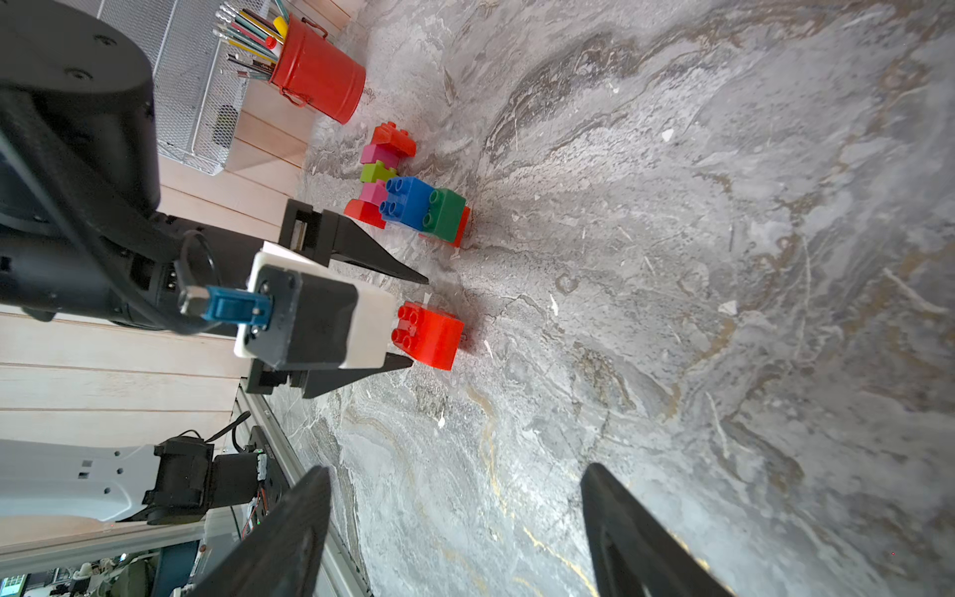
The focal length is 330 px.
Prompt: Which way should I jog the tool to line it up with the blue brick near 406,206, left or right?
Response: Left

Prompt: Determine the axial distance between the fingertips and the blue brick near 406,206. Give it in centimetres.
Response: Around 17.8 cm

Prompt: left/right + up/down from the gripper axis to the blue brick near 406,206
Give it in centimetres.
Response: 4.0 cm left, 3.3 cm up

